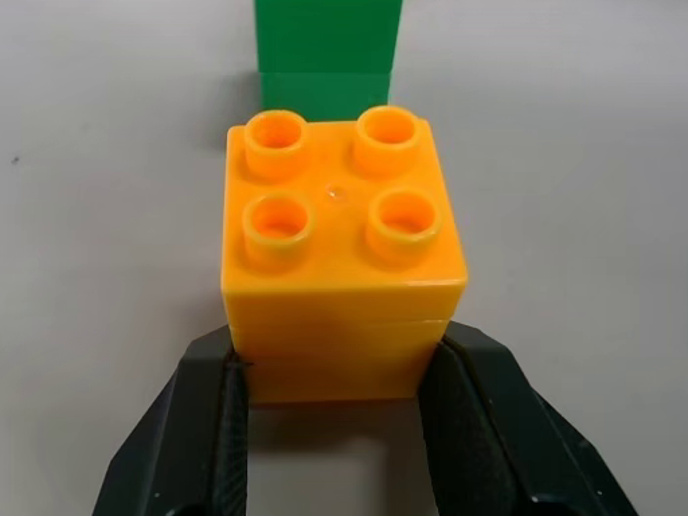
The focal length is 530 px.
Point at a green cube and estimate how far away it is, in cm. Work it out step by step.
Pixel: (329, 47)
Opposite edges: (257, 53), (394, 53)
Size in the image = 394 - 257 = 137 px
Real size ≈ 3.1 cm
Depth = focal length · real size / size in the image = 530 · 3.1 / 137 = 12.0 cm
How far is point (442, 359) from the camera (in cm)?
8.4
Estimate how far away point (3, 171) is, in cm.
12.8
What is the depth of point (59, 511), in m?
0.08
